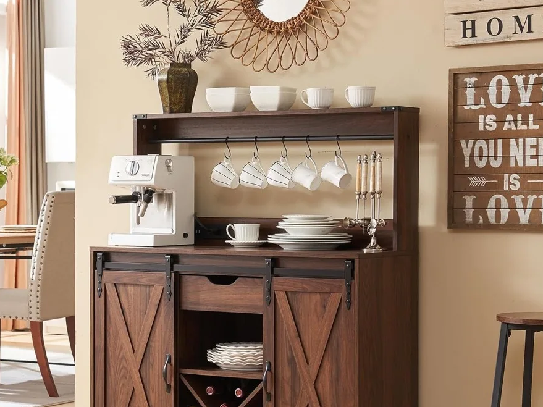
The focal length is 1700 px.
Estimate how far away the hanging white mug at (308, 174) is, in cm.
594.8
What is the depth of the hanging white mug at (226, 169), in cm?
623.6
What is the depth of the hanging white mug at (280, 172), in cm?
604.5
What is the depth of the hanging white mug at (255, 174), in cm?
613.9
